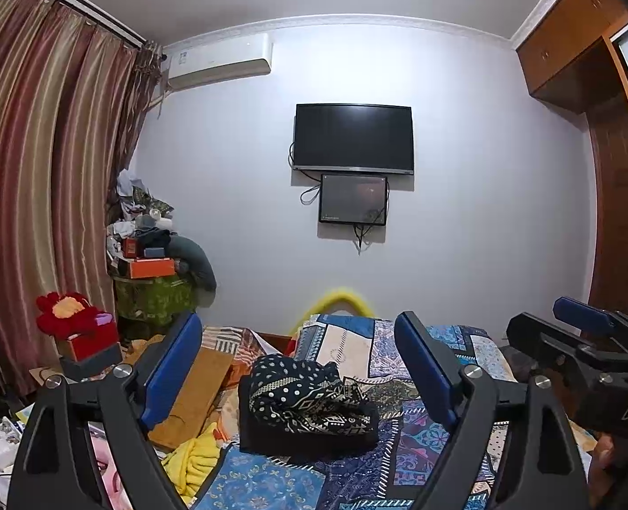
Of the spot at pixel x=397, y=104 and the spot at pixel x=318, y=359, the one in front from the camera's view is the spot at pixel x=318, y=359.
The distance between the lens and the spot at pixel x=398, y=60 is 4.7 ft.
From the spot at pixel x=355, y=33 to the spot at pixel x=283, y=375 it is 6.7 ft.
